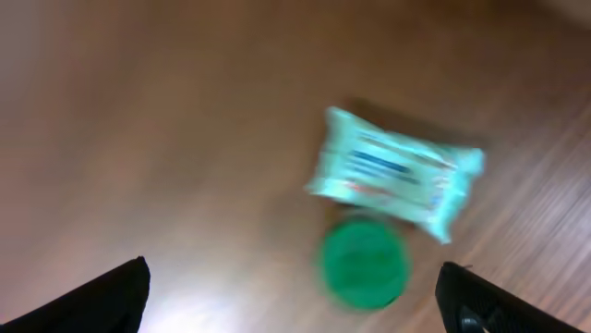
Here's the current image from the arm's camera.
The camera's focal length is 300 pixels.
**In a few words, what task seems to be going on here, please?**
Picking up small items

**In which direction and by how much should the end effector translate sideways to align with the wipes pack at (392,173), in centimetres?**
9.5 right

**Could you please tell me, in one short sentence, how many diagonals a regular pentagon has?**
A regular pentagon has five diagonals.

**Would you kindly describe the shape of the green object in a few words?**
Round, like a disc

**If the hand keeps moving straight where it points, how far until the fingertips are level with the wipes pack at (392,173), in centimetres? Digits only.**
18.7

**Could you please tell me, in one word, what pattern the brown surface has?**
Woodgrain

